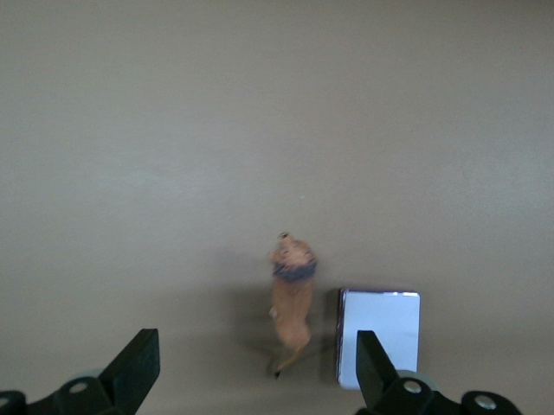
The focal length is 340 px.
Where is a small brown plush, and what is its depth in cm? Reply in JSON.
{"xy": [295, 261], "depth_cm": 28.2}
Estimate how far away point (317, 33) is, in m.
0.327
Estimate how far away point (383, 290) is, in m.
0.321
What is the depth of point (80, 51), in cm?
30.0
